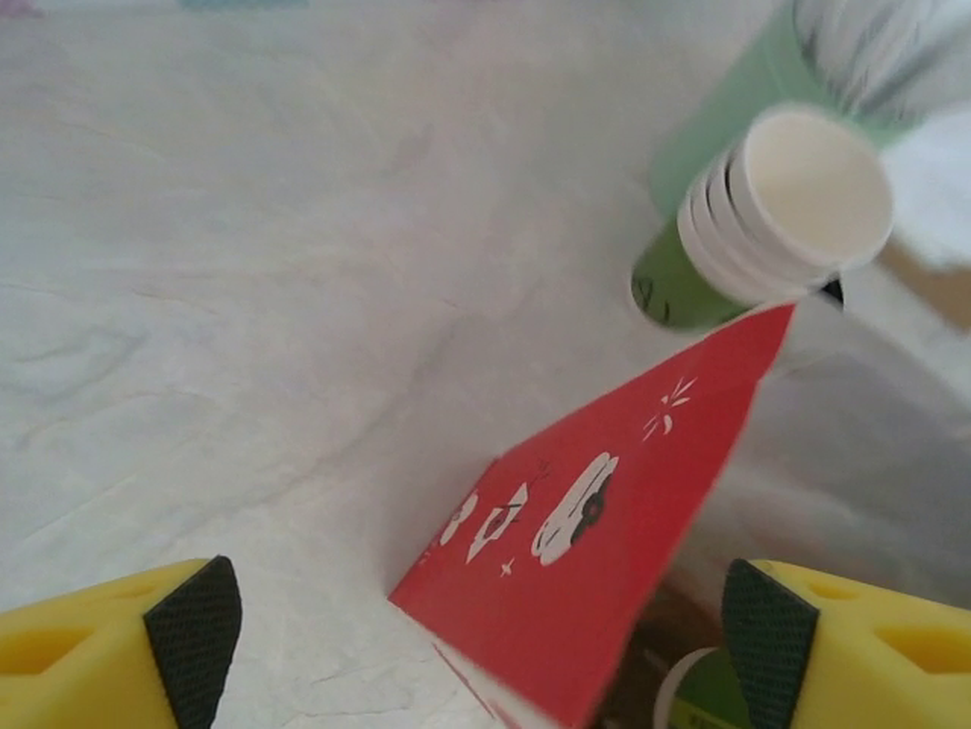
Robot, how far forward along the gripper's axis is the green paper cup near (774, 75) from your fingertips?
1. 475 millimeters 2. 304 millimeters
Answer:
2
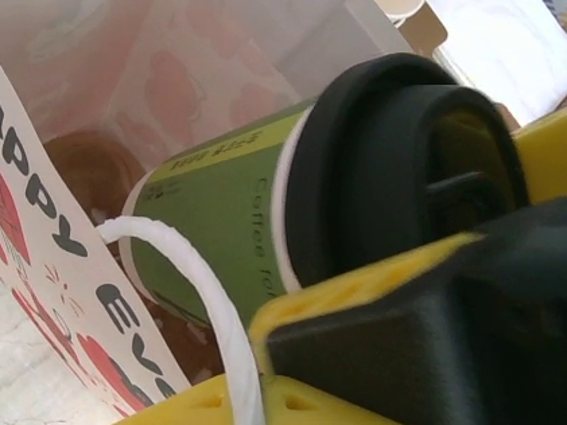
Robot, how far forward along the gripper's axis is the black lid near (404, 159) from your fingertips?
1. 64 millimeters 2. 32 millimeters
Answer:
2
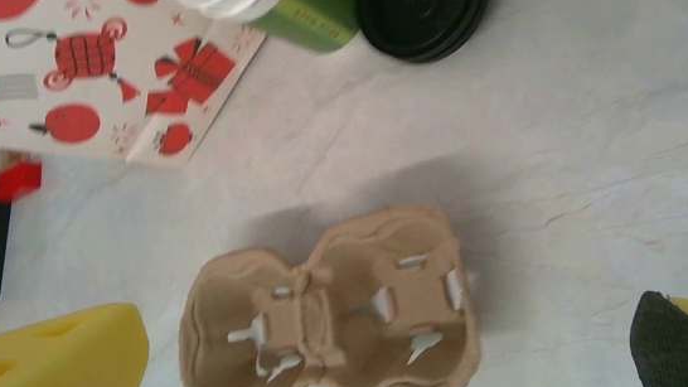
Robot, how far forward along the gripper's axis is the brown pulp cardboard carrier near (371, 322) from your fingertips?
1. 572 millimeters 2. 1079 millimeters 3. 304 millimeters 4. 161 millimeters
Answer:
4
